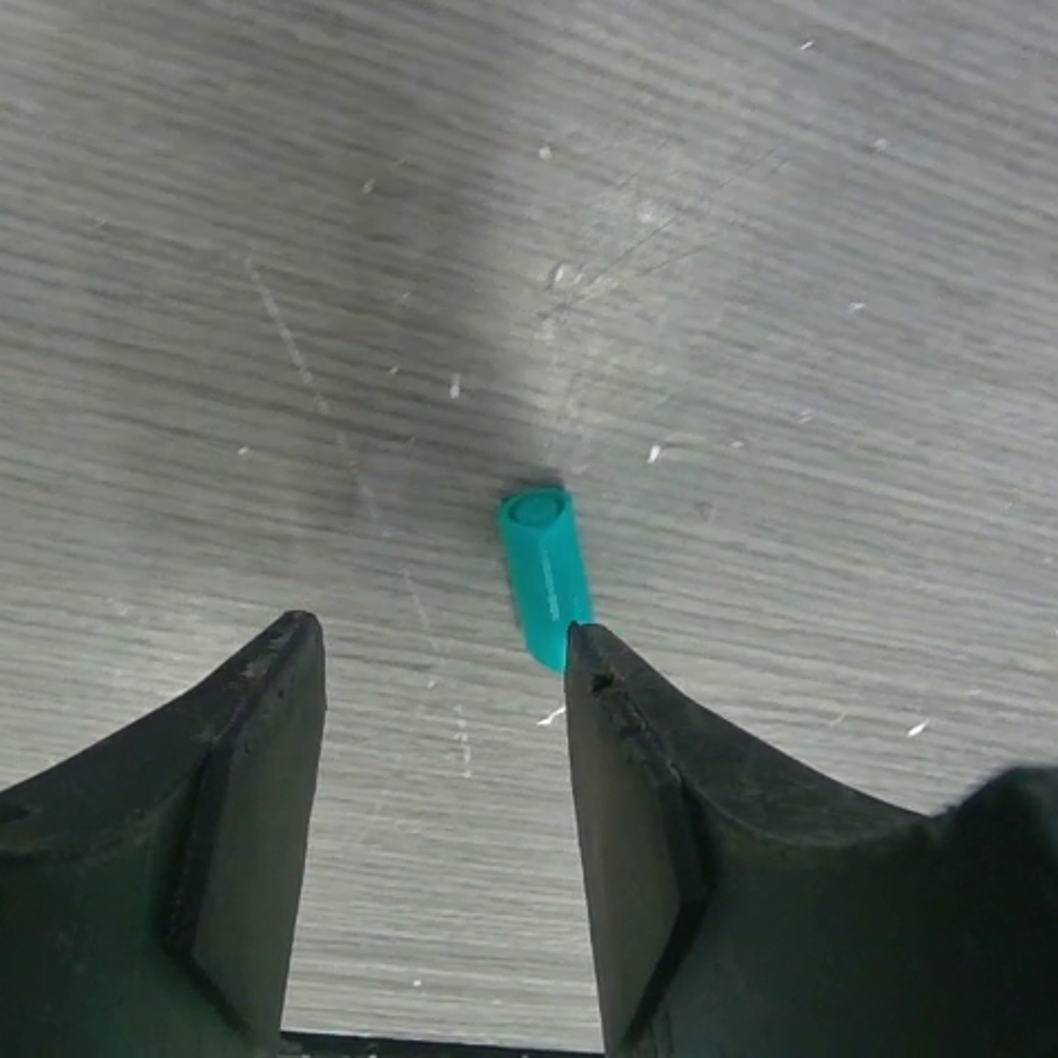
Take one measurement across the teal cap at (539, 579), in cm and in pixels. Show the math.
Physical size ≈ 1.3 cm
Edges: (511, 585), (586, 571)
Apparent size = √((586 − 511)² + (585 − 571)²) = 76 px
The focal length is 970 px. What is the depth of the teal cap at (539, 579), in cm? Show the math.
Distance = focal length × physical size / apparent size = 970 × 1.3 / 76 = 16.6 cm
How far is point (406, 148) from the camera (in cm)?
12.3
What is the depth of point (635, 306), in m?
0.14
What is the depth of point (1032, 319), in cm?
14.8
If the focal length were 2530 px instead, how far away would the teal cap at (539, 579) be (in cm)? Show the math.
Distance = focal length × physical size / apparent size = 2530 × 1.3 / 76 = 43.3 cm
